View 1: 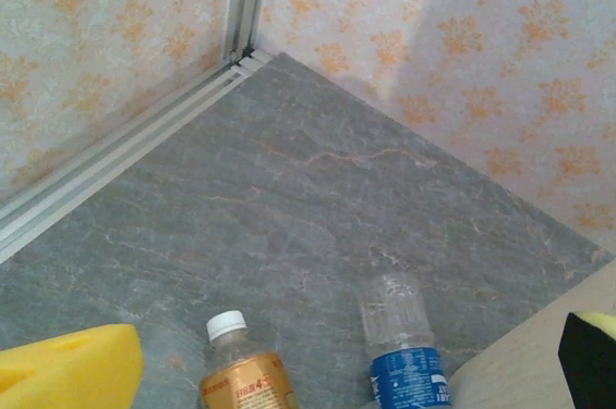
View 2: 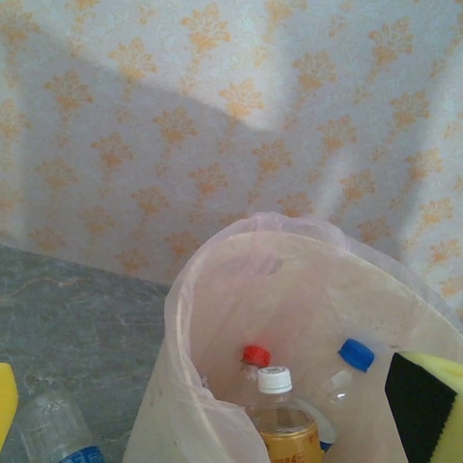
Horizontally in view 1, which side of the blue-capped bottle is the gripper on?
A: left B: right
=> A
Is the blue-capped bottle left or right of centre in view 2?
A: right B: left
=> B
